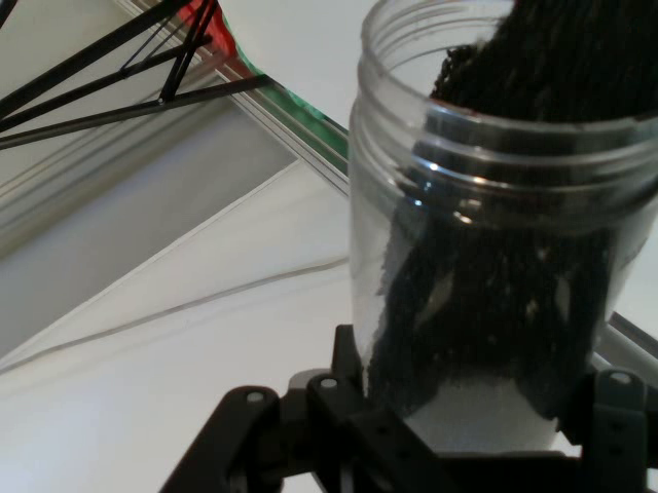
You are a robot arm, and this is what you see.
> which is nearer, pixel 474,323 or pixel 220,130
pixel 474,323
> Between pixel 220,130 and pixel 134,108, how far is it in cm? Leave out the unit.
27.3
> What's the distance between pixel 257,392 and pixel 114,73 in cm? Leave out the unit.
99.6
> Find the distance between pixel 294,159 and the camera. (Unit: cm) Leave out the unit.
98.1
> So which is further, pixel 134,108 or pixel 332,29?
pixel 134,108
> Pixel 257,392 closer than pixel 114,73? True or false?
True.
